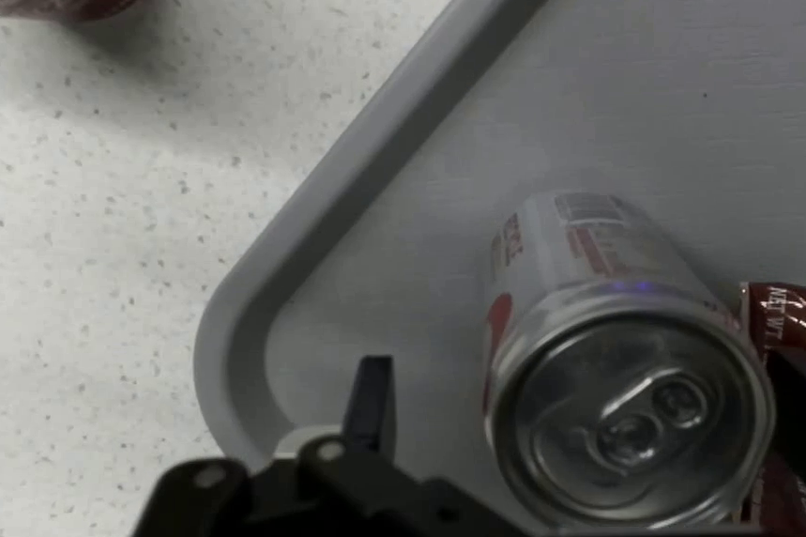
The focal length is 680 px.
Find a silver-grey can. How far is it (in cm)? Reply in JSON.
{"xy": [629, 392], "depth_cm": 13.1}
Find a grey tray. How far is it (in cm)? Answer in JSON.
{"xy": [804, 106], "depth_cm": 21.1}
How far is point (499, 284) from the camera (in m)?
0.17
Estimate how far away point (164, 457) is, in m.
0.27
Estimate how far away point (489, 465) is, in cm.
25.9
